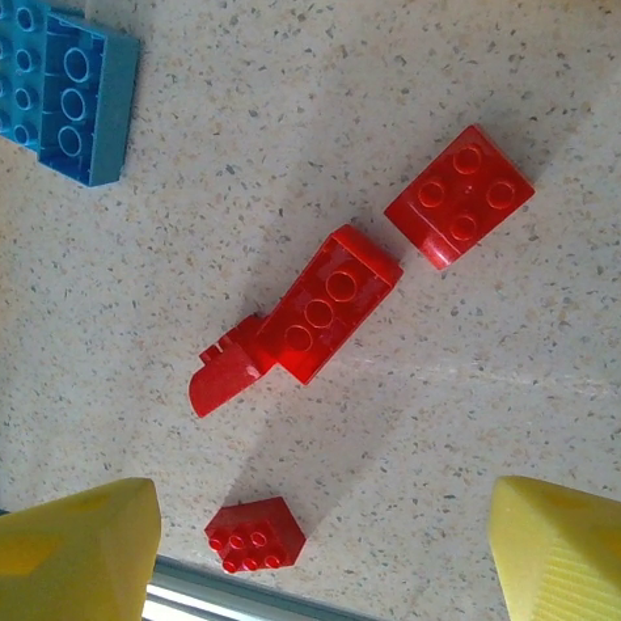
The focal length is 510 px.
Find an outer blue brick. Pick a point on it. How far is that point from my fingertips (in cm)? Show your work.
Where the fingertips would meet: pixel (322, 502), depth ≈ 9.3 cm
Outer blue brick: pixel (91, 58), depth ≈ 20.7 cm
Ahead = object depth − fingertip depth = 20.7 − 9.3 = 11.4 cm
Right of the fingertips ≈ -9.3 cm
Down from the fingertips ≈ -13.8 cm
Distance = √(ahead² + right² + down²) = √(11.4² + (-9.3)² + (-13.8)²) = 20.2 cm
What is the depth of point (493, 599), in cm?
26.2
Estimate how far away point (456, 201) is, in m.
0.178
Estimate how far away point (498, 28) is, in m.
0.172
